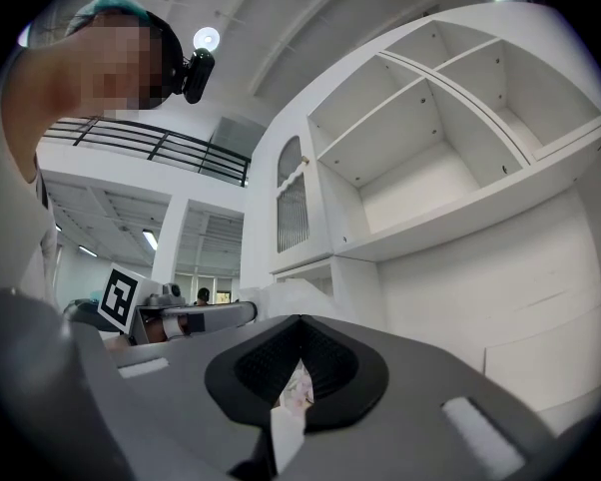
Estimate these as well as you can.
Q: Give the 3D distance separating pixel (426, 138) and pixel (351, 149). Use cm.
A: 26.0
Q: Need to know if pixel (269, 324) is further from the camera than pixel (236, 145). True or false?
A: False.
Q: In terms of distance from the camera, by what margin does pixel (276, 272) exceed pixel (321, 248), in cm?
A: 17.2
